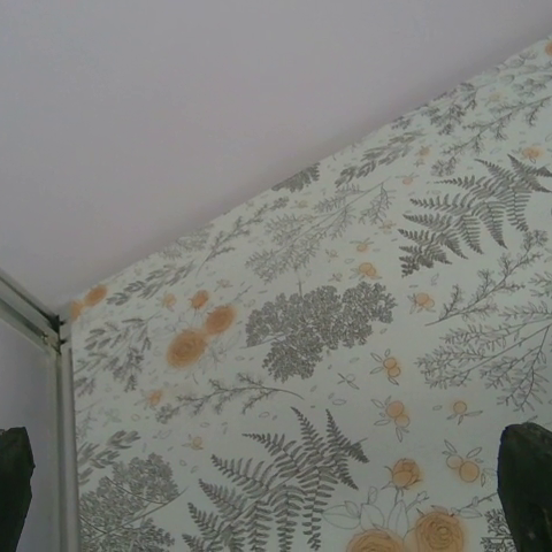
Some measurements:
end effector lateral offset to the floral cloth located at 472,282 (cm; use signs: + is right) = 16.5
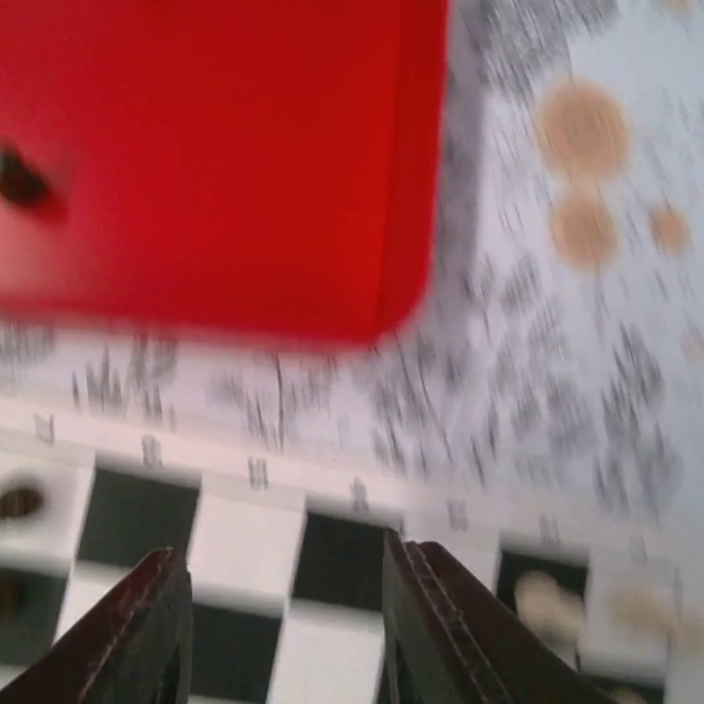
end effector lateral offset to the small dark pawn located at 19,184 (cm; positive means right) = -9.4
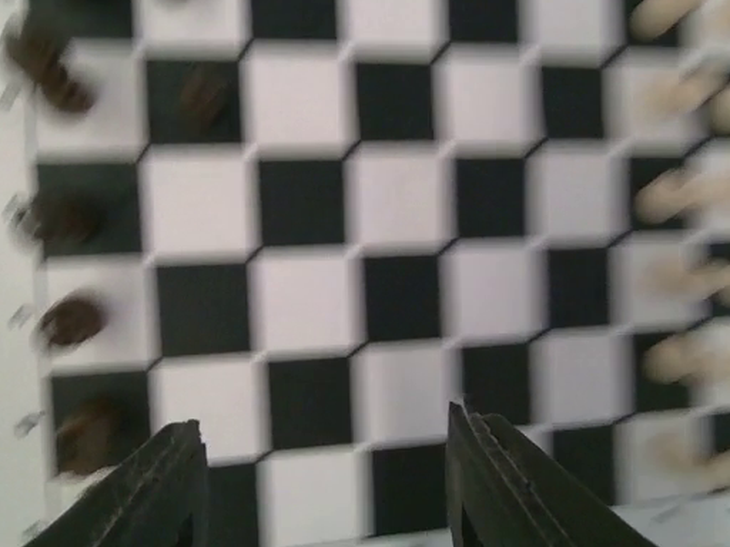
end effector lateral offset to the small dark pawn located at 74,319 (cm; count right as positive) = -8.2
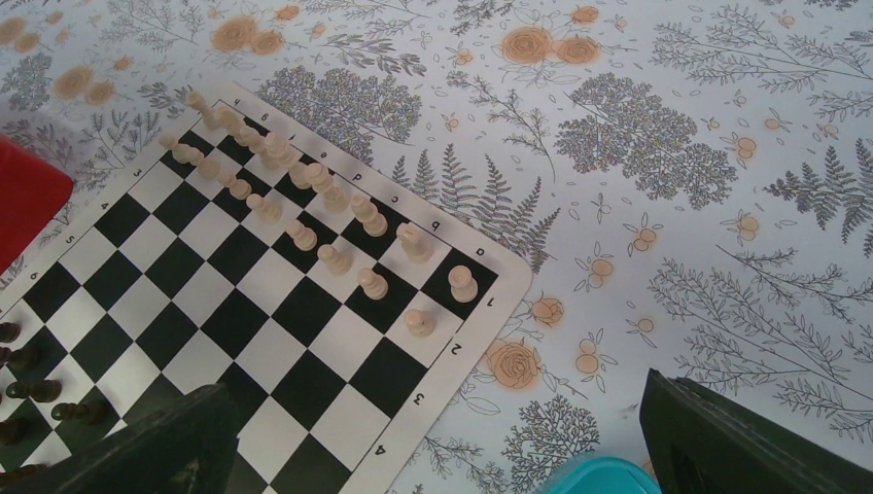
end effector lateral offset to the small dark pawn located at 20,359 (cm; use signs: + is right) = -30.8
